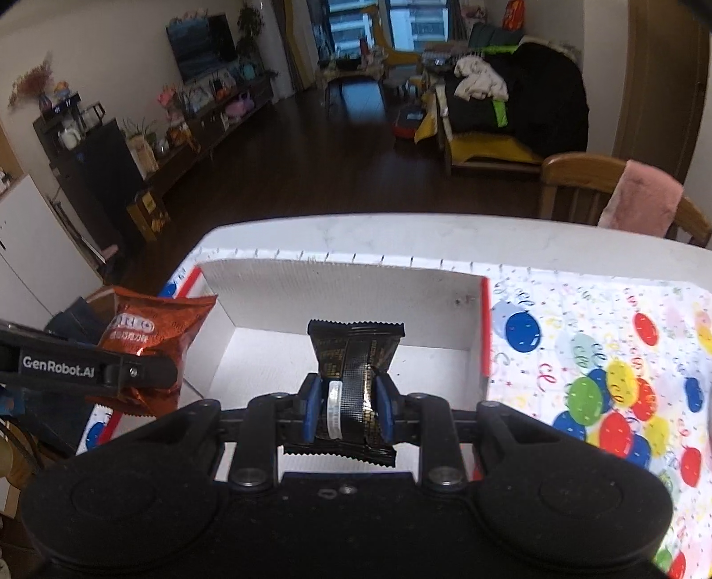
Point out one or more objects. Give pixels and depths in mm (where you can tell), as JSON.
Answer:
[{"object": "pink cloth", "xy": [642, 200]}, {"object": "box", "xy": [337, 285], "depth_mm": 298}, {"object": "Oreo packet", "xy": [146, 343], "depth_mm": 170}, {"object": "black snack packet", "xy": [353, 369], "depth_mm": 145}]

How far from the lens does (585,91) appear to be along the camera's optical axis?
1.24 metres

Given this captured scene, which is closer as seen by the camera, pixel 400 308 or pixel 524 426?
pixel 524 426

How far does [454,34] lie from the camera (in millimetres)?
3295

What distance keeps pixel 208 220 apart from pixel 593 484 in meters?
2.25

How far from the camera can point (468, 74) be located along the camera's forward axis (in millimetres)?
1406

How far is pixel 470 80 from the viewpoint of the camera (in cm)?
137.8

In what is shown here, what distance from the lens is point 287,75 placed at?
380.1 centimetres

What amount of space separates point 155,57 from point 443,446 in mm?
3492

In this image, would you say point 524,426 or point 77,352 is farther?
point 77,352

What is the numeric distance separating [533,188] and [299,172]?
60.85 inches

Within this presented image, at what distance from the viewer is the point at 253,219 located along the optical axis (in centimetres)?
189.4

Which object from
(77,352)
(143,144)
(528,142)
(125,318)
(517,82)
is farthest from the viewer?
(143,144)

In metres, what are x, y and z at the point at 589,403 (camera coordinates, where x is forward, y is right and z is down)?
(0.255, 0.232, 0.110)

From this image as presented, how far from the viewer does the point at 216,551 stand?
35 mm

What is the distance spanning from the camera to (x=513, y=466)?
0.06 metres

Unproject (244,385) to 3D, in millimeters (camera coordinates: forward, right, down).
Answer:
(334, -120, 102)

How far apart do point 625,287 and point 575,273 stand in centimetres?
7.8
